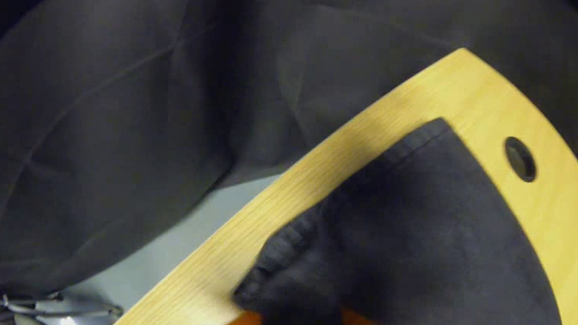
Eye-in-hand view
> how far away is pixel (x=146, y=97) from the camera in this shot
Maybe 35.7 cm.
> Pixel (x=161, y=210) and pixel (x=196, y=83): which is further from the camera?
Pixel (x=161, y=210) is the farther one.
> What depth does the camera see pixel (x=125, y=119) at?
It's 36.5 cm away.
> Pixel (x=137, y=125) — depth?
The camera is 39.3 cm from pixel (x=137, y=125).
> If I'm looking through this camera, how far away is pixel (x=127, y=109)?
It's about 35.3 cm away.
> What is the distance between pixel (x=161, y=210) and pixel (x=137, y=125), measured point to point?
Around 39.8 cm, point to point.
